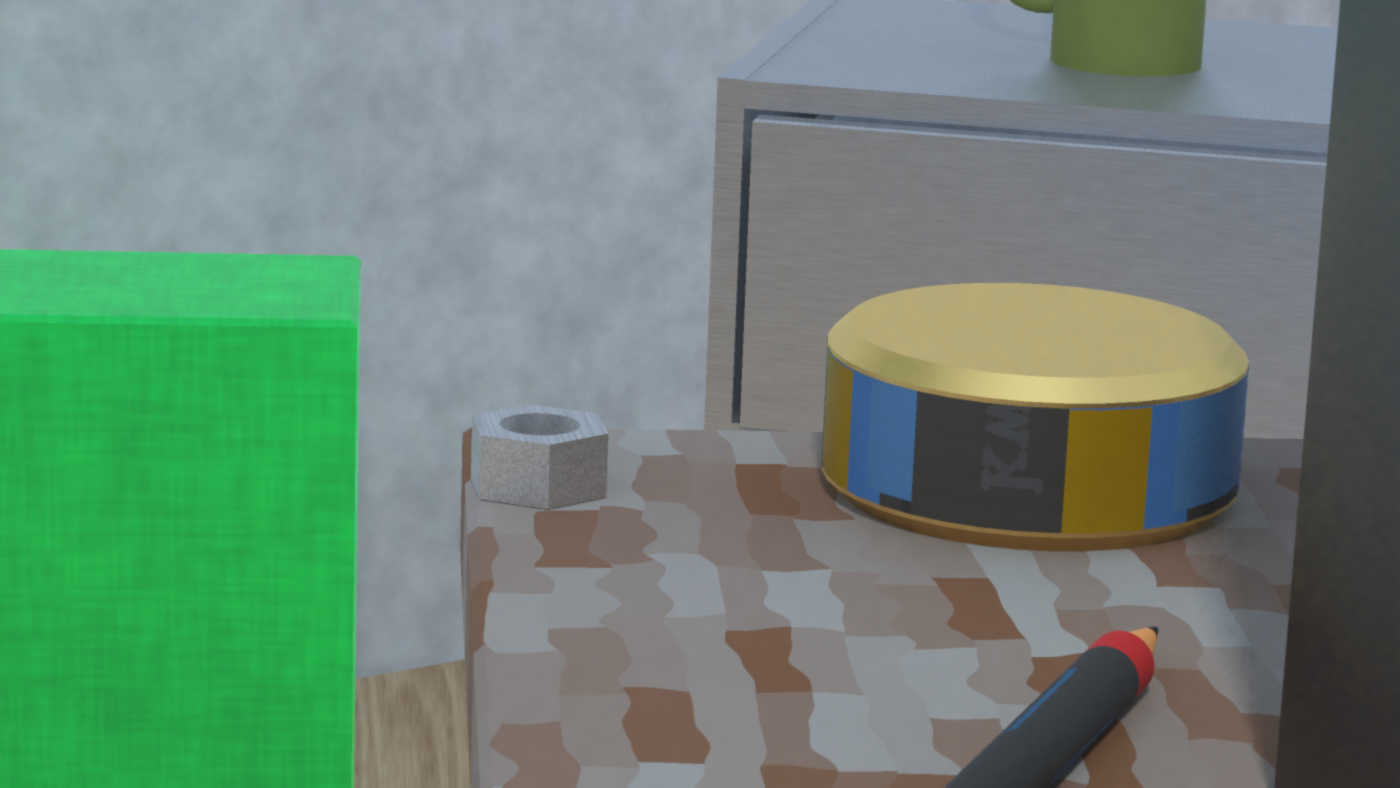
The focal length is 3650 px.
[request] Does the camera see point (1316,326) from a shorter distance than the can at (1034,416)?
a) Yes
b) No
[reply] a) Yes
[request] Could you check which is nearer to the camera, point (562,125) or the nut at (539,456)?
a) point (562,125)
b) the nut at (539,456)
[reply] b) the nut at (539,456)
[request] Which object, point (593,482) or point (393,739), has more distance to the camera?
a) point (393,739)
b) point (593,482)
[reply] a) point (393,739)
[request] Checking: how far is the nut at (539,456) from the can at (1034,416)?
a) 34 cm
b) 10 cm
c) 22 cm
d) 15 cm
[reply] b) 10 cm
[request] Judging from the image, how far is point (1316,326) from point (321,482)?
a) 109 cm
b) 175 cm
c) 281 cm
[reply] b) 175 cm
